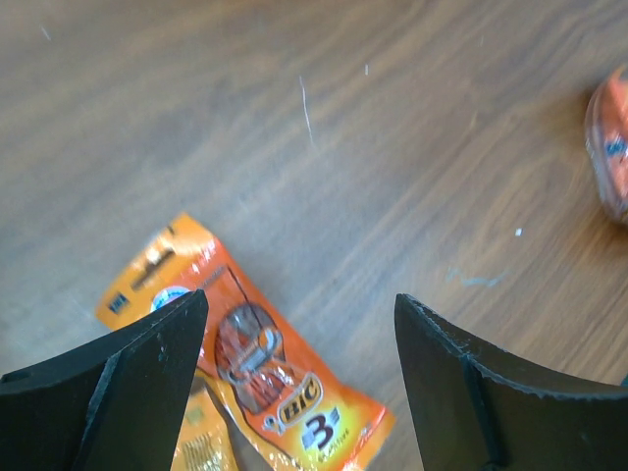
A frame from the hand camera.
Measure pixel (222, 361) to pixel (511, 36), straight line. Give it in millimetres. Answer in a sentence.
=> The distance from pixel (222, 361) to pixel (511, 36) is 345 millimetres.
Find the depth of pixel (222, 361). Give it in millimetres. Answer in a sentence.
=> Pixel (222, 361) is at a depth of 209 millimetres.
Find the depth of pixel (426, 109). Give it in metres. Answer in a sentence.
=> Pixel (426, 109) sits 0.293 metres from the camera.
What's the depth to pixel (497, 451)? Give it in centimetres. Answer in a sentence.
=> The distance between the lens and pixel (497, 451) is 6.5 centimetres.
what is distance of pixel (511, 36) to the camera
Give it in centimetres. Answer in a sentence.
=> Looking through the camera, pixel (511, 36) is about 32.5 centimetres away.
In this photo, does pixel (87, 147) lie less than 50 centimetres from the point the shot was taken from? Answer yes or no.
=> Yes.
